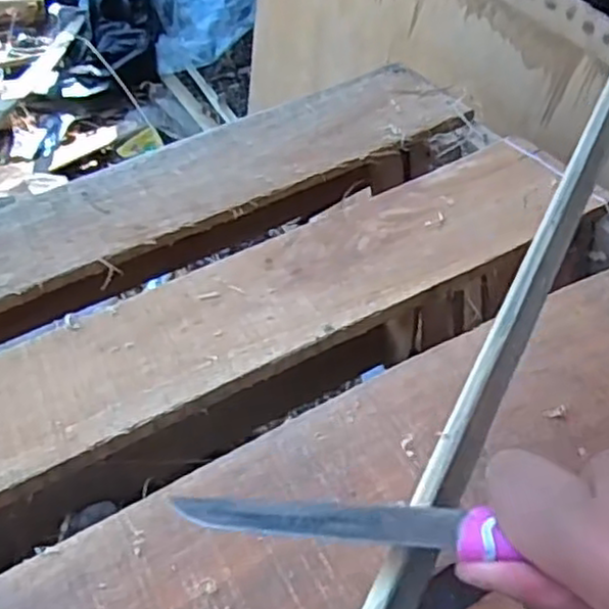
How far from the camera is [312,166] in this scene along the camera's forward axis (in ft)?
1.527

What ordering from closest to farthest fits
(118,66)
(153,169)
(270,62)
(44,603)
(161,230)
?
(44,603) → (161,230) → (153,169) → (270,62) → (118,66)

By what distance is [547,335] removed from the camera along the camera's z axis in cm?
34.8

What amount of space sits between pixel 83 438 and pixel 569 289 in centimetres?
24.5

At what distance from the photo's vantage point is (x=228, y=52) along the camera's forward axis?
1.118 meters

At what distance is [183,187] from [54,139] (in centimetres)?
64.9

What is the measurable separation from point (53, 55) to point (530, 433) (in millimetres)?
998

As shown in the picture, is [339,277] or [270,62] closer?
[339,277]

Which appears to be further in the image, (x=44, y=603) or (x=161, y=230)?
(x=161, y=230)

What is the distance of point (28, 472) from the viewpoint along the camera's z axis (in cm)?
31.9

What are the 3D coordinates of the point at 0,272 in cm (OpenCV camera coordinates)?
(-17.3, -1.8, 41.2)

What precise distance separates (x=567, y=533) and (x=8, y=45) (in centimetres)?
120.9

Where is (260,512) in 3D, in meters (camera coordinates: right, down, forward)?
(-0.014, 0.064, 0.228)

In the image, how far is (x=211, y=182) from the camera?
0.458 metres

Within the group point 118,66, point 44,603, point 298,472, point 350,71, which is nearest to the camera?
point 44,603

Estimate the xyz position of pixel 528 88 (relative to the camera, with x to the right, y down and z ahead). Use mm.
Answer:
(176, -170, 567)

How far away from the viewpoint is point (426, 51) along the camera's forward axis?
0.661m

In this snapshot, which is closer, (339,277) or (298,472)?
(298,472)

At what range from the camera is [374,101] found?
0.514m

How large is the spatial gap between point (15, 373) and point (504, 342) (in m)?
0.238

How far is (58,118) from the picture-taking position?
1040 millimetres

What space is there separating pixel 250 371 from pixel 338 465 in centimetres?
7.0

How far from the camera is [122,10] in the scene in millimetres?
1167
